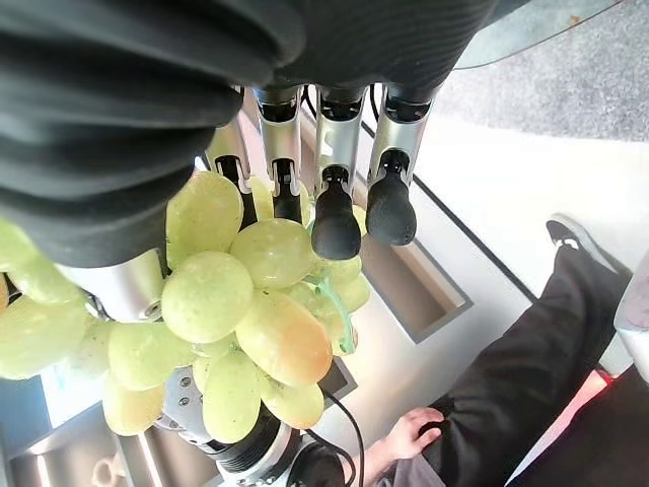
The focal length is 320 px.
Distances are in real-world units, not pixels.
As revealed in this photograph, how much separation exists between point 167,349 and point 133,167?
0.095 m

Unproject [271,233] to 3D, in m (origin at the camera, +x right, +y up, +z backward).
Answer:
(-0.012, 0.009, -0.105)

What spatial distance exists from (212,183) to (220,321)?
0.046 metres

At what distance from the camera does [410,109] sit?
0.106m

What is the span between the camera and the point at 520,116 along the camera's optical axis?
2.913 feet

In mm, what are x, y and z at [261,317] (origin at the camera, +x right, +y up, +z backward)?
(-15, -18, -102)

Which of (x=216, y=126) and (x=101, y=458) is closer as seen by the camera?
(x=216, y=126)

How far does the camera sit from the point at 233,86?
0.063m

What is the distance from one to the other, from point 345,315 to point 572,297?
3.178 ft

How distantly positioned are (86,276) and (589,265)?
1150 millimetres

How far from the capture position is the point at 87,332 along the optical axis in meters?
0.123

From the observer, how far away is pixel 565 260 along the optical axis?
36.04 inches

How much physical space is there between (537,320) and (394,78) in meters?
0.970

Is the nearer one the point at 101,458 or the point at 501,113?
the point at 501,113

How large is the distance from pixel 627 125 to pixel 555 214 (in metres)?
0.332

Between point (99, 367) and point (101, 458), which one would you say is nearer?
point (99, 367)

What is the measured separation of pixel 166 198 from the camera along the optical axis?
0.206ft

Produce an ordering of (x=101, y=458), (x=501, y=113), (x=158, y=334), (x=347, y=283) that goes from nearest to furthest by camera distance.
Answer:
(x=158, y=334)
(x=347, y=283)
(x=501, y=113)
(x=101, y=458)

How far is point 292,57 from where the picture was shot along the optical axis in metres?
0.063

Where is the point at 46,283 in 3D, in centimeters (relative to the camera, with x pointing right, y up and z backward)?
(-8.6, -0.8, -10.6)

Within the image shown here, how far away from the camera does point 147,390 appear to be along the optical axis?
0.470 feet

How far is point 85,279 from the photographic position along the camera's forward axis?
7.2cm

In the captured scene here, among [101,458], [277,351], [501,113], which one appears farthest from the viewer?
[101,458]
